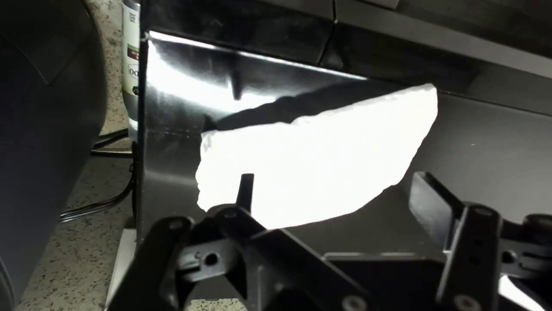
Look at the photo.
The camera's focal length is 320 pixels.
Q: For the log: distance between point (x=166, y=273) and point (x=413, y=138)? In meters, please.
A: approx. 0.183 metres
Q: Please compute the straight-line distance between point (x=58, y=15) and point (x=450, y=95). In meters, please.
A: approx. 0.378 metres
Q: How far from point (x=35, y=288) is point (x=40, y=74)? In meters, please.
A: approx. 0.243 metres
